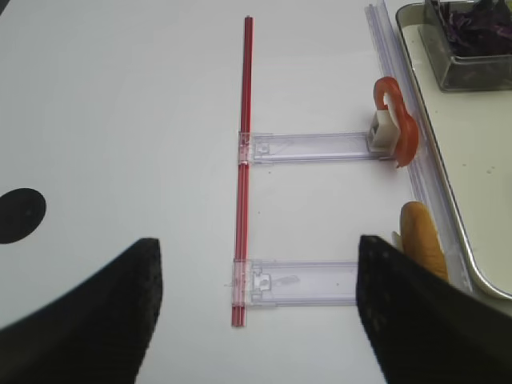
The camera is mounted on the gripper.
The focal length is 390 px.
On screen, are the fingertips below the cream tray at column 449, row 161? Yep.
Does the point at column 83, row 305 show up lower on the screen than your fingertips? Yep.
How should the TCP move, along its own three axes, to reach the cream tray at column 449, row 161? 18.5 cm right, 5.6 cm down, 25.1 cm forward.
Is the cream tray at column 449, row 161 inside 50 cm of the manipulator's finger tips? Yep.
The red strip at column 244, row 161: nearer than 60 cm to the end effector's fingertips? Yep.
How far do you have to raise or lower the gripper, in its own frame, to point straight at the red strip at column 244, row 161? 6.0 cm down.
